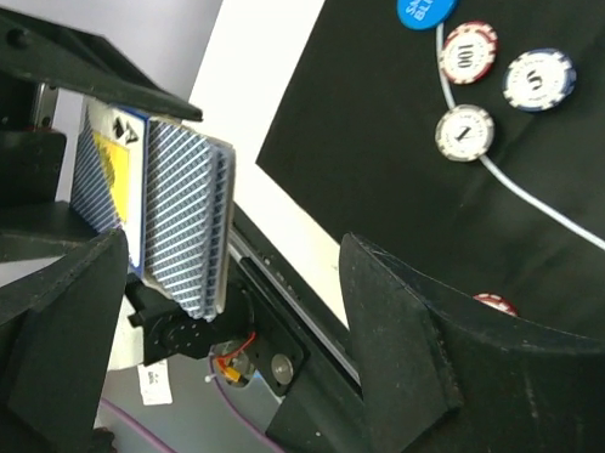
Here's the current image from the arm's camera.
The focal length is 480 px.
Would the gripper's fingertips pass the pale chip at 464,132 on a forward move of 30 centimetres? yes
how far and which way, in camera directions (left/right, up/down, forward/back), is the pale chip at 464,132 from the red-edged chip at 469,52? 0.8 centimetres to the left, 5.9 centimetres down, 0.8 centimetres back
